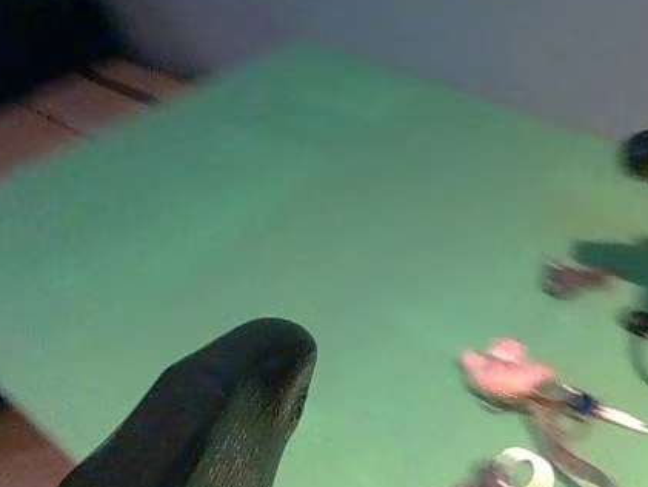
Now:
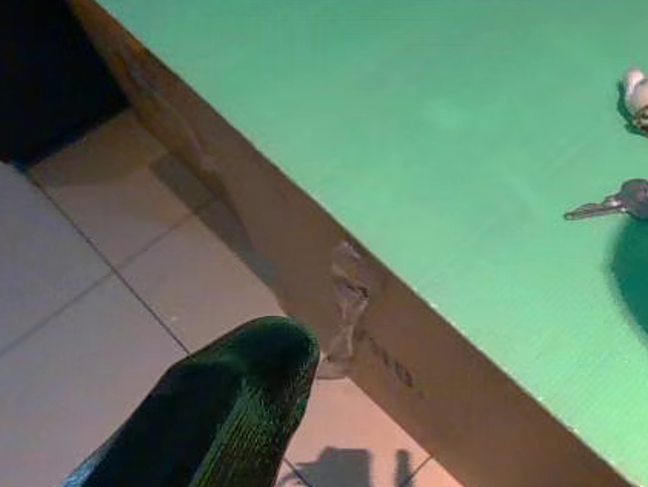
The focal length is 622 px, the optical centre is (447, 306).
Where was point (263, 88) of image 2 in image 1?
[114, 415]
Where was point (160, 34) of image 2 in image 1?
[14, 368]
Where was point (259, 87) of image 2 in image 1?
[109, 414]
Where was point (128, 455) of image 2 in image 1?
on the gripper
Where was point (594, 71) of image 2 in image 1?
[445, 350]
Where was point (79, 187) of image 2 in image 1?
out of view
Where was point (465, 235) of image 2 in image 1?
out of view
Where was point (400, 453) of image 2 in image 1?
out of view
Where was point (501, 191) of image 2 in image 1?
out of view
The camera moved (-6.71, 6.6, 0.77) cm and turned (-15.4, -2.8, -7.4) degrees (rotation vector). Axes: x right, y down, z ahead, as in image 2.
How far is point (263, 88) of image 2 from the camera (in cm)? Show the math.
Match in image 1: (114, 415)
Lens distortion: small
Corrected for the turn = (114, 415) rotated by (15.4, 2.8, 7.4) degrees = (152, 206)
Parallax in y = 206 - 88 = 118 px
Pixels from centre = 206 - 306 = -100 px
Depth = (focal length * move down - pixels from centre * move ahead) / parallax = (622 * 6.6 - (-100) * 0.77) / 118 = (4105.2 - (-77)) / 118 = 4182.2 / 118 = 35.4 cm
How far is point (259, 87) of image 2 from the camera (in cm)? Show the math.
Match in image 1: (109, 414)
Lens distortion: small
Corrected for the turn = (109, 414) rotated by (15.4, 2.8, 7.4) degrees = (148, 204)
Parallax in y = 204 - 87 = 117 px
Pixels from centre = 204 - 306 = -102 px
Depth = (focal length * move down - pixels from centre * move ahead) / parallax = (622 * 6.6 - (-102) * 0.77) / 117 = (4105.2 - (-78.54)) / 117 = 4183.74 / 117 = 35.8 cm
